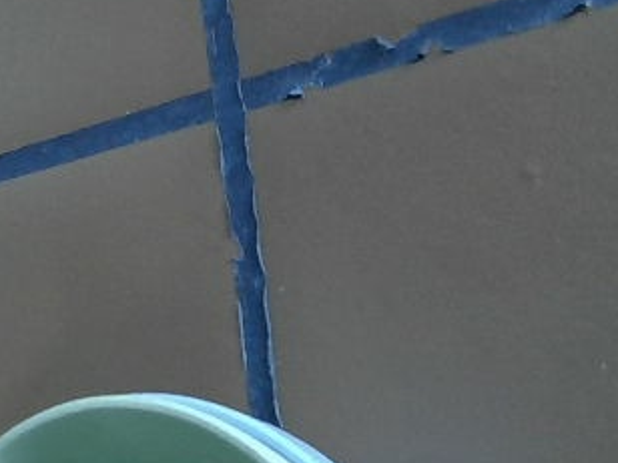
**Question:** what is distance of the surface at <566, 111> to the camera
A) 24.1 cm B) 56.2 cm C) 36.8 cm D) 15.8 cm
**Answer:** A

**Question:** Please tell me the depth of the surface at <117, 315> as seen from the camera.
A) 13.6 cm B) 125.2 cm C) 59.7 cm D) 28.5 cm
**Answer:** D

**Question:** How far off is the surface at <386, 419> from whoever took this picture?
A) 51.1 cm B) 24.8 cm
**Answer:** B

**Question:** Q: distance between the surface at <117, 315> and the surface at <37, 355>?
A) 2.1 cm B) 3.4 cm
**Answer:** B

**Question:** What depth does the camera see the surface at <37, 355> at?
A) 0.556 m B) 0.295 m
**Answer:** B

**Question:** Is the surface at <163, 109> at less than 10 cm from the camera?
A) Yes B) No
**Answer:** B

